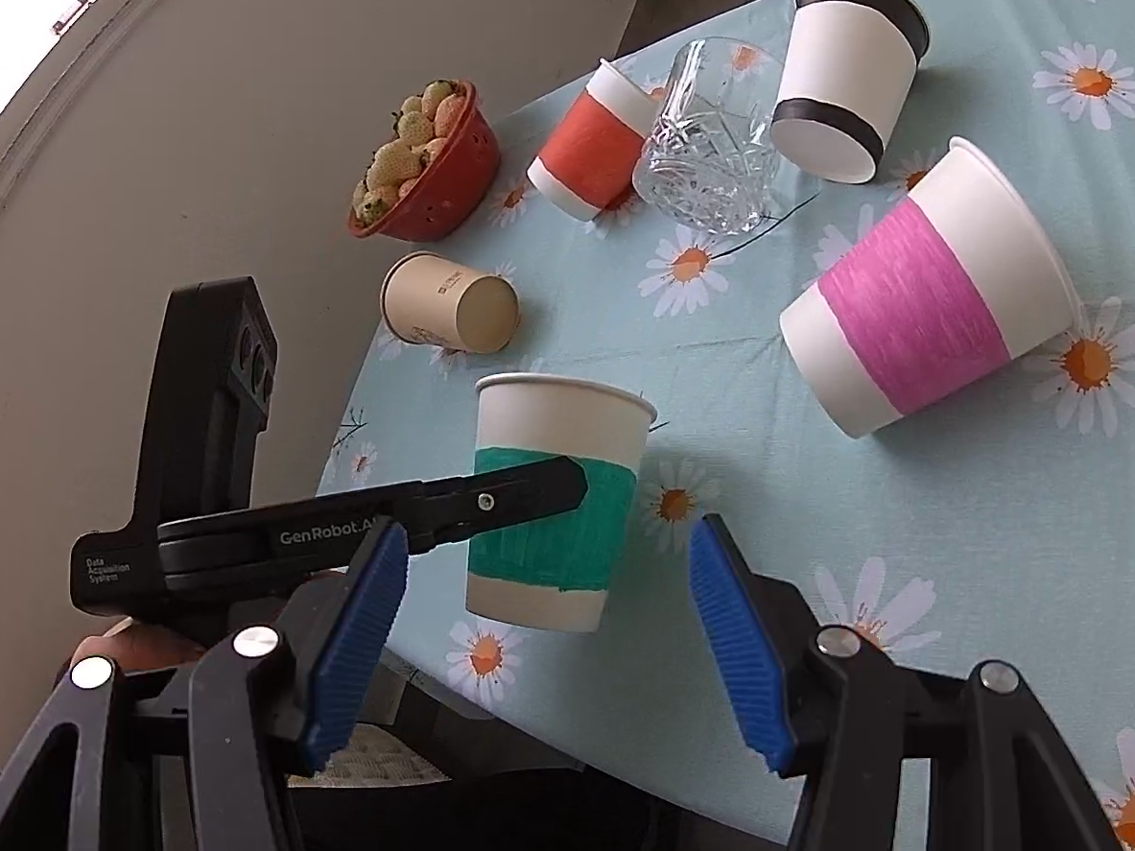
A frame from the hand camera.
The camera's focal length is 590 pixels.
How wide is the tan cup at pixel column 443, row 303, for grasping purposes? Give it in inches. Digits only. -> 2.2
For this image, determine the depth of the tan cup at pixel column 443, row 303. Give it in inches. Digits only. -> 14.8
